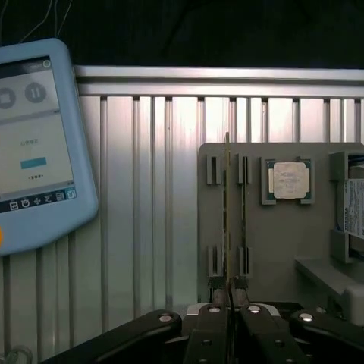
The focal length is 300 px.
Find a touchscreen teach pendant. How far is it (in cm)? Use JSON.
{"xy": [16, 136], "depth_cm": 33.2}
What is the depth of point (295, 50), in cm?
118.5
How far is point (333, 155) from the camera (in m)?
0.358
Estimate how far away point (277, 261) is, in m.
0.366
